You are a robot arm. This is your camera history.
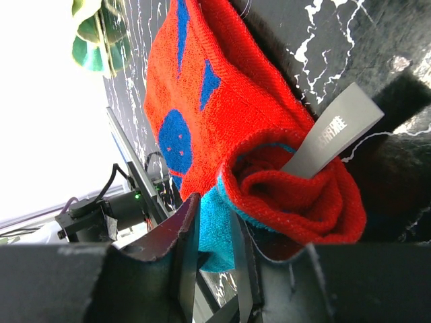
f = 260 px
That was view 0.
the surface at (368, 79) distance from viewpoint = 8.3cm.
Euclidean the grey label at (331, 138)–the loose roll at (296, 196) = 2.4cm.
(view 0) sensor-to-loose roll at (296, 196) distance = 9.5cm.
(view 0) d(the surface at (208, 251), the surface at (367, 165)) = 10.9cm.
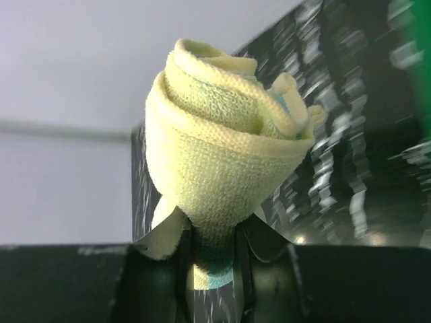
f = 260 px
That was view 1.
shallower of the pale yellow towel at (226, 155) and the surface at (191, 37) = The pale yellow towel at (226, 155).
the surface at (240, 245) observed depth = 9.1cm.
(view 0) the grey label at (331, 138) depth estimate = 8.5cm.
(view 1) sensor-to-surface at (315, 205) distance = 33.4cm.
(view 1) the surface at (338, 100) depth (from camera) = 31.4cm.
